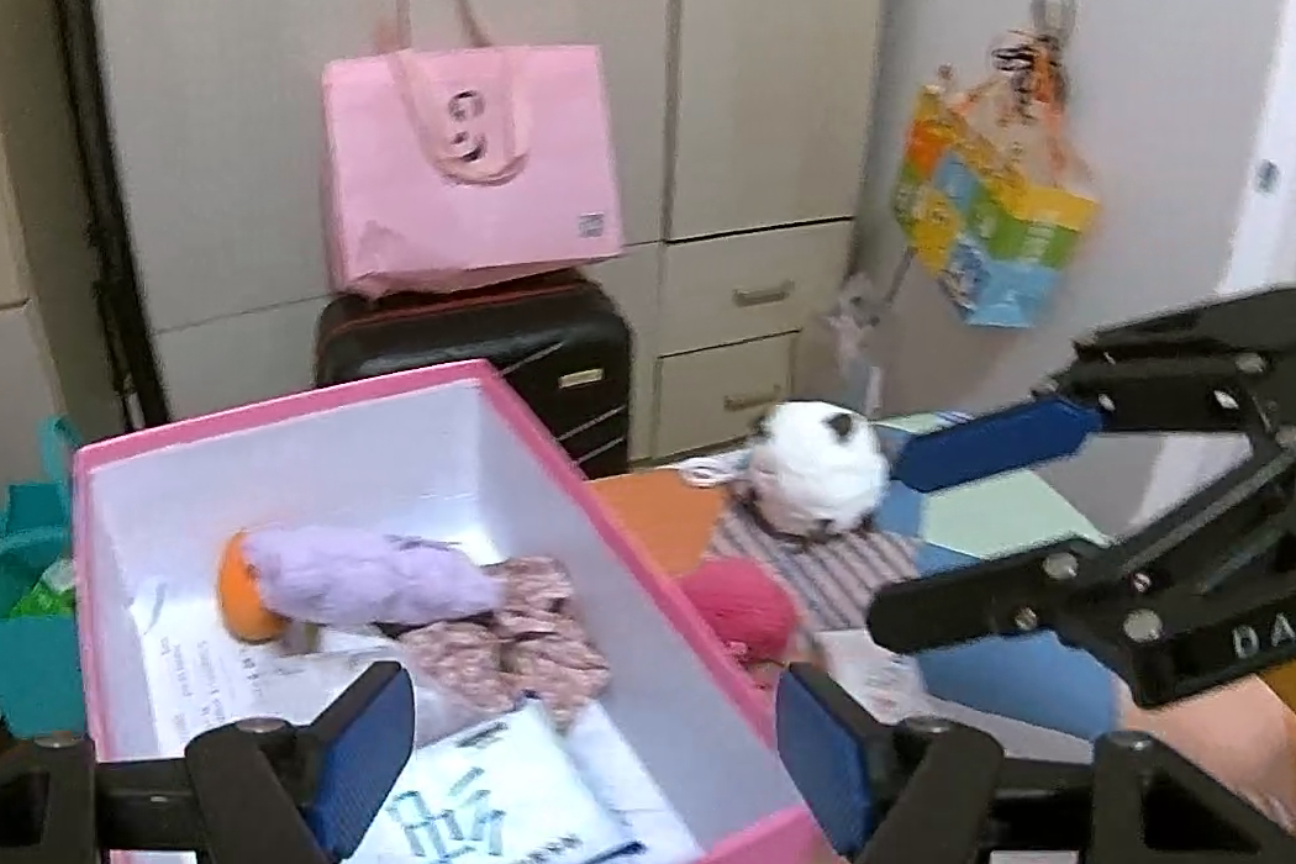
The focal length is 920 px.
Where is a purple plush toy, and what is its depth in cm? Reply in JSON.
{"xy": [379, 581], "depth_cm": 35.5}
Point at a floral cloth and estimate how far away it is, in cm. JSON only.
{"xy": [515, 656], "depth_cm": 39.9}
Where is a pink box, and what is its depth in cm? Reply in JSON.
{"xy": [642, 577], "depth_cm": 34.1}
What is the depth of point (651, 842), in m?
0.35
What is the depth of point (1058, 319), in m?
1.02
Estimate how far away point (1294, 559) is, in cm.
13.3
